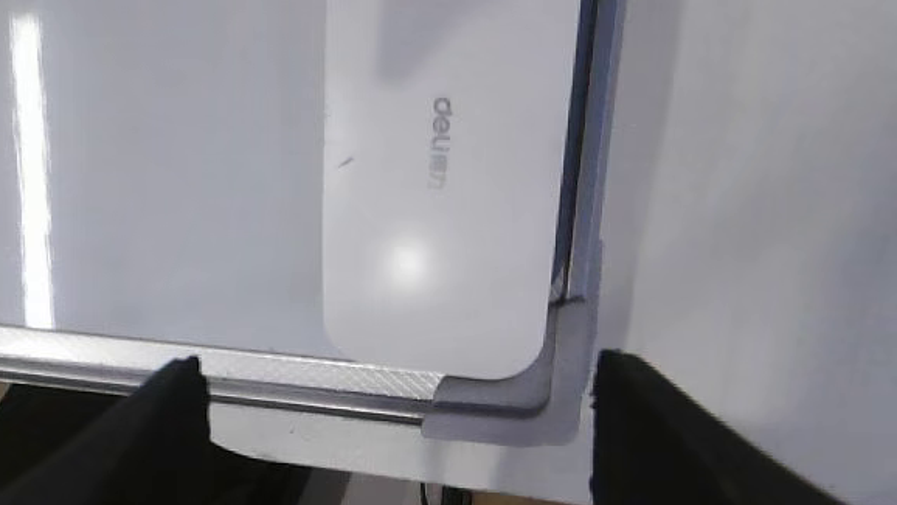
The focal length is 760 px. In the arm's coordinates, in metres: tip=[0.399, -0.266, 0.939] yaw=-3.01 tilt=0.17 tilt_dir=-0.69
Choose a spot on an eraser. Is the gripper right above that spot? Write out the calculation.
Eraser: at (447, 132)
Going straight down, the gripper lands at: (427, 245)
Error right in the image: about 0.005 m
Error up in the image: about 0.030 m
Image right, in the arm's axes = (cos(yaw), sin(yaw)) = (cos(-3.01), sin(-3.01)) = (-0.991, -0.131)
Image up, in the arm's axes = (-sin(yaw), cos(yaw)) = (0.131, -0.991)
Move = error right * image right + error up * image up = 0.005 * (-0.991, -0.131) + 0.030 * (0.131, -0.991) = (-0.001, -0.030) m
Goal = tip + move = (0.399, -0.266) + (-0.001, -0.030) = (0.398, -0.296) m
Length of the move = sqrt((-0.001)^2 + (-0.030)^2) = 0.030 m
Lined up (within 0.02 m)? 0.030 >= 0.02, so no
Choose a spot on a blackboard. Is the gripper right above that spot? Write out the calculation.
Blackboard: at (138, 350)
Going straight down, the gripper lands at: (427, 245)
Error right in the image: about -0.097 m
Error up in the image: about -0.050 m
Image right, in the arm's axes = (cos(yaw), sin(yaw)) = (cos(-3.01), sin(-3.01)) = (-0.991, -0.131)
Image up, in the arm's axes = (-sin(yaw), cos(yaw)) = (0.131, -0.991)
Move = error right * image right + error up * image up = -0.097 * (-0.991, -0.131) + (-0.050) * (0.131, -0.991) = (0.090, 0.062) m
Goal = tip + move = (0.399, -0.266) + (0.090, 0.062) = (0.489, -0.204) m
Length of the move = sqrt(0.090^2 + 0.062^2) = 0.109 m
Lined up (within 0.02 m)? 0.109 >= 0.02, so no
